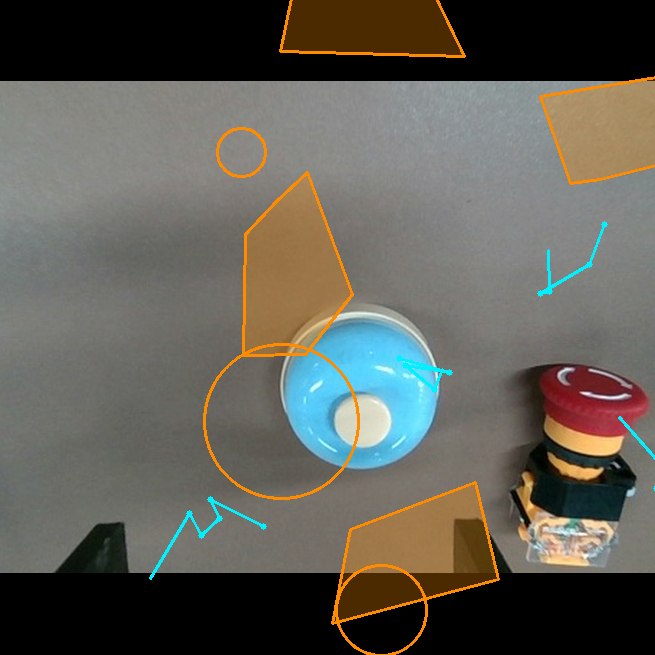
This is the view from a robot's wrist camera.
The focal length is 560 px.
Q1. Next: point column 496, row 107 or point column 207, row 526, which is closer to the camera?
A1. Point column 496, row 107.

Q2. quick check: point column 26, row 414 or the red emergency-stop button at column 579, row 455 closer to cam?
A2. The red emergency-stop button at column 579, row 455.

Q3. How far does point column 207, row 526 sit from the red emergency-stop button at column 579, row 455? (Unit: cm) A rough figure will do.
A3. 16 cm.

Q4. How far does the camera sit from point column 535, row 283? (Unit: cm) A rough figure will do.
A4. 22 cm.

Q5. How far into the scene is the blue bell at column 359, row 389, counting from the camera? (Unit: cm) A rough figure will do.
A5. 20 cm.

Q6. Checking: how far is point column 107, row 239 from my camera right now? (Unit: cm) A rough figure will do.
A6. 22 cm.

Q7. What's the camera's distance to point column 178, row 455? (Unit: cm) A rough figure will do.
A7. 25 cm.

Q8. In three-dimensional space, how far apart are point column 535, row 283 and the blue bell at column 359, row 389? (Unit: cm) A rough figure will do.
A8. 9 cm.

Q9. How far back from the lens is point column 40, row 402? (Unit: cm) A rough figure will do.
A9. 24 cm.

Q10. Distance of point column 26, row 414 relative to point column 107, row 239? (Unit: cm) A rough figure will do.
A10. 9 cm.

